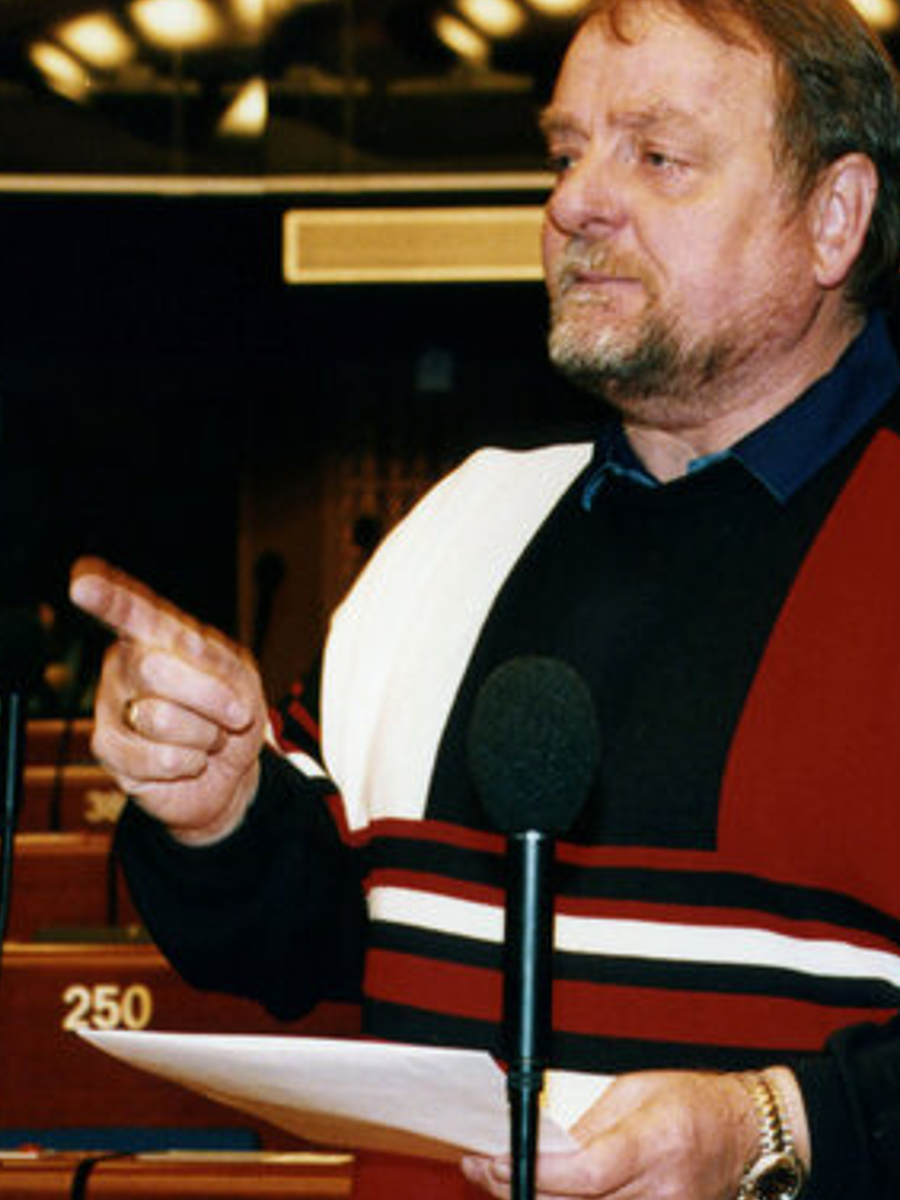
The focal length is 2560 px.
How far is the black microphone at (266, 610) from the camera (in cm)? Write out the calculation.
Edges: (276, 550), (255, 657)
Physical size parallel to the image plane ≈ 35.9 cm
Apparent size = √((276 − 255)² + (657 − 550)²) = 109 px
Distance = focal length × physical size / apparent size = 2560 × 35.9 / 109 = 843.2 cm
